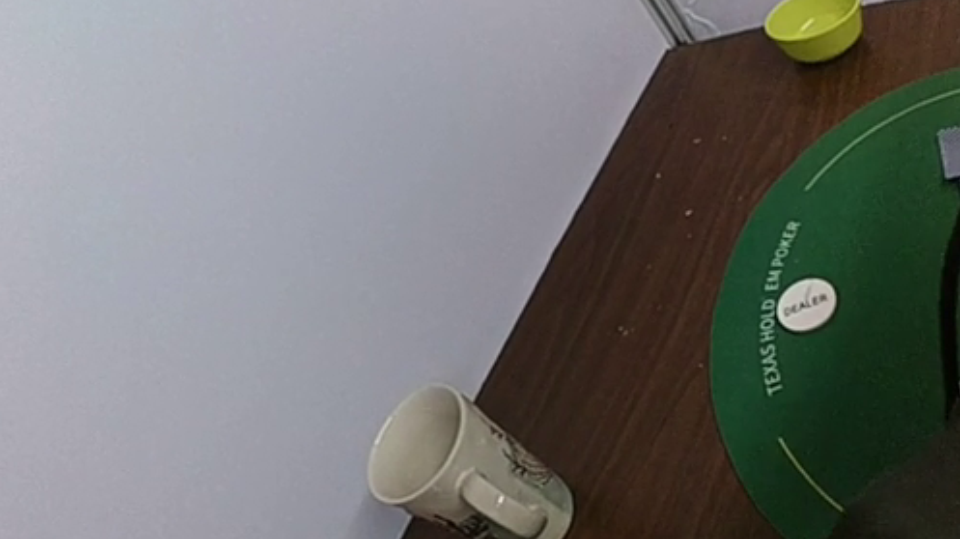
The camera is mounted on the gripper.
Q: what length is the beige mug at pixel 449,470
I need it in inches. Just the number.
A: 6.1
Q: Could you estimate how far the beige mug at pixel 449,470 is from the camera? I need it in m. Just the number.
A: 0.385
